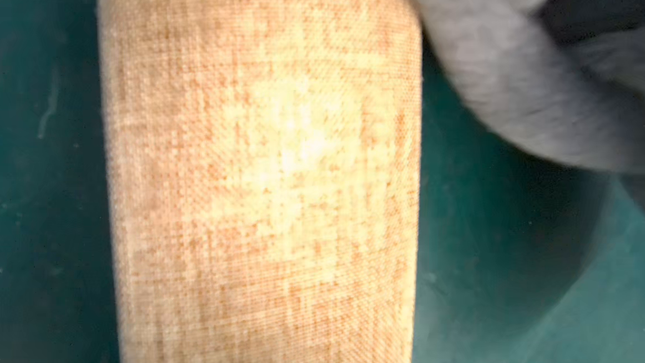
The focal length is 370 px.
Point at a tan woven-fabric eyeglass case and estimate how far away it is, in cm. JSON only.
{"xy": [261, 76], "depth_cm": 6.0}
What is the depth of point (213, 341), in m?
0.068
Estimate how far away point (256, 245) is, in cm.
6.6
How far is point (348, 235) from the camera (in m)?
0.071
